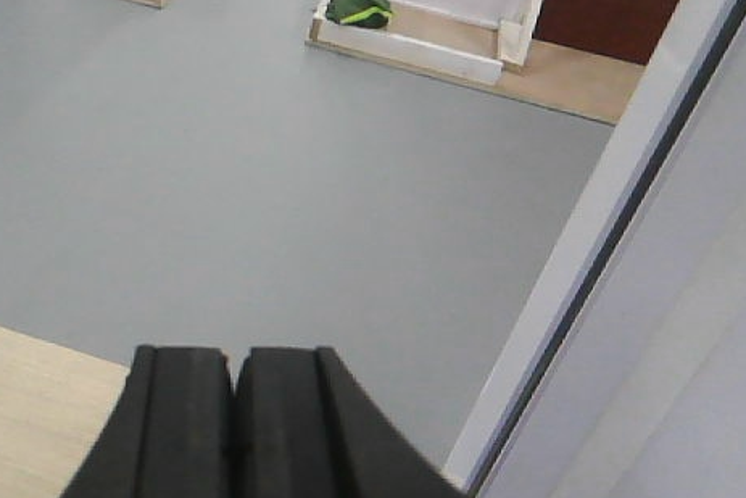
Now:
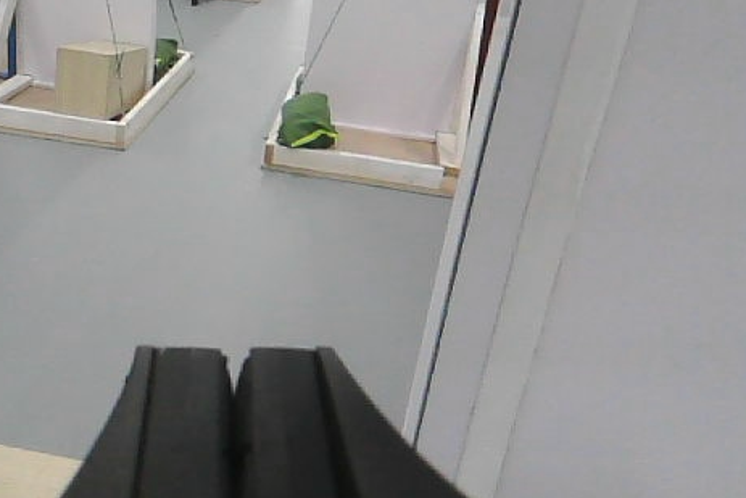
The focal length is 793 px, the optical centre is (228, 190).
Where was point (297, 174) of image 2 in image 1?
[343, 55]
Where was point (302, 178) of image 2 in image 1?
[348, 59]
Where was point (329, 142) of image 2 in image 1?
[382, 22]
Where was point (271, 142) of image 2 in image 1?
[319, 16]
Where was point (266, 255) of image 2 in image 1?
[301, 144]
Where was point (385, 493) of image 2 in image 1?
on the gripper
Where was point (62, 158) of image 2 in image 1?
[93, 11]
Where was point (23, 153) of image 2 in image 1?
[53, 2]
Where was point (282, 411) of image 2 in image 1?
on the gripper
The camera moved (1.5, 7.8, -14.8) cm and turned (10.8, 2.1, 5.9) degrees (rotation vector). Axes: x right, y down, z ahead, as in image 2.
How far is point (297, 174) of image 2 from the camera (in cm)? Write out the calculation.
Match in image 1: (343, 55)
Lens distortion: small
Corrected for the turn = (343, 55) rotated by (-10.8, -2.1, -5.9) degrees = (305, 196)
Parallax in y = 196 - 174 = 22 px
Pixels from centre = 196 - 190 = 6 px
Depth = (focal length × move down - pixels from centre × move ahead) / parallax = (793 × 7.8 - 6 × (-14.8)) / 22 = (6185.4 - (-88.8)) / 22 = 6274.2 / 22 = 285.2 cm
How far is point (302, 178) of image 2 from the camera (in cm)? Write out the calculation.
Match in image 1: (348, 59)
Lens distortion: small
Corrected for the turn = (348, 59) rotated by (-10.8, -2.1, -5.9) degrees = (311, 200)
Parallax in y = 200 - 178 = 22 px
Pixels from centre = 200 - 190 = 10 px
Depth = (focal length × move down - pixels from centre × move ahead) / parallax = (793 × 7.8 - 10 × (-14.8)) / 22 = (6185.4 - (-148)) / 22 = 6333.4 / 22 = 287.9 cm
